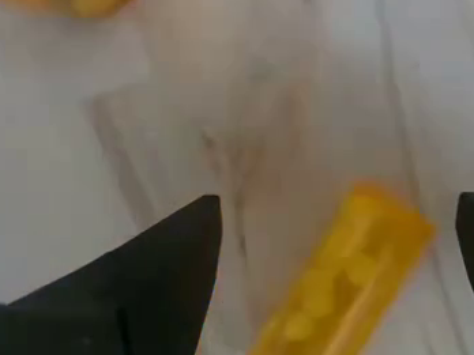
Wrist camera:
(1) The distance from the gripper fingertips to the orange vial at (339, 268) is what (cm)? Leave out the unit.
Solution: 1.4
